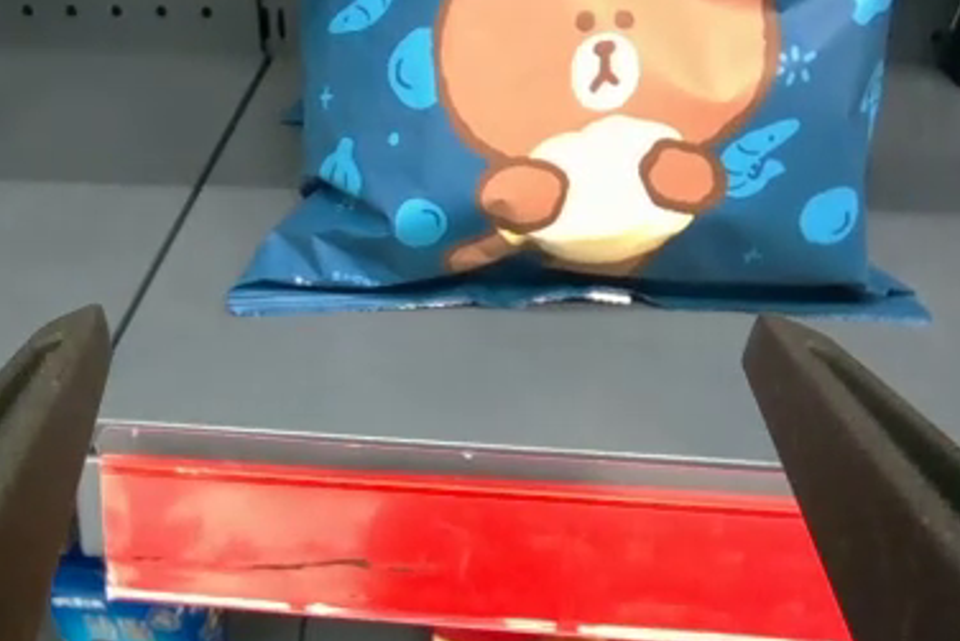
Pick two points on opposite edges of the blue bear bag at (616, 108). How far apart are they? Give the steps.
Real span: about 15.3 cm
Edge pixels: (303, 106), (875, 110)
Span in pixels = sqrt((875 - 303)^2 + (110 - 106)^2) = 572 px
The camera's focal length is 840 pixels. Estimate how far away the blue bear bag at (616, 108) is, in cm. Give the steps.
Depth = focal length * real span / span in pixels = 840 * 15.3 / 572 = 22.5 cm
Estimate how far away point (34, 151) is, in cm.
35.3
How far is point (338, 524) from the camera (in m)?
0.212
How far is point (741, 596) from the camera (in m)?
0.203
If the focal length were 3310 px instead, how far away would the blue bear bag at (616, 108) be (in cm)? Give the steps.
Depth = focal length * real span / span in pixels = 3310 * 15.3 / 572 = 88.5 cm
